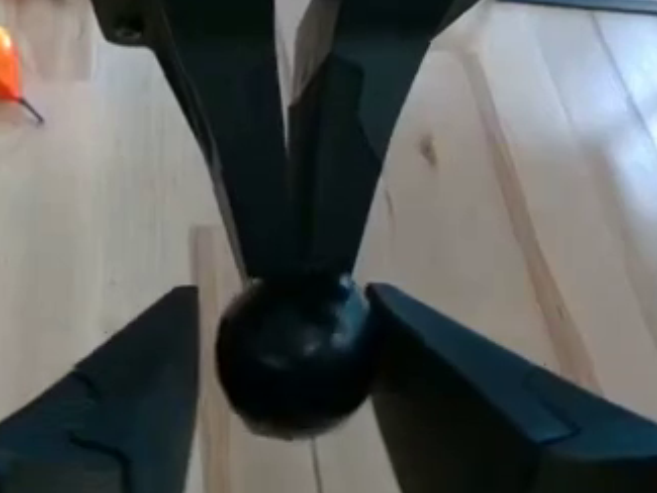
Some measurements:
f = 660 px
<question>Find out if the dark berry at 292,360 is farther than 5 centimetres from the camera</question>
<answer>yes</answer>
<question>Find out if the surface at 554,326 is farther than 17 centimetres from the camera</question>
<answer>yes</answer>
<question>Find out if the surface at 457,399 is farther than 5 centimetres from the camera</question>
<answer>yes</answer>
<question>Find out if the surface at 326,19 is farther than 20 centimetres from the camera</question>
<answer>no</answer>
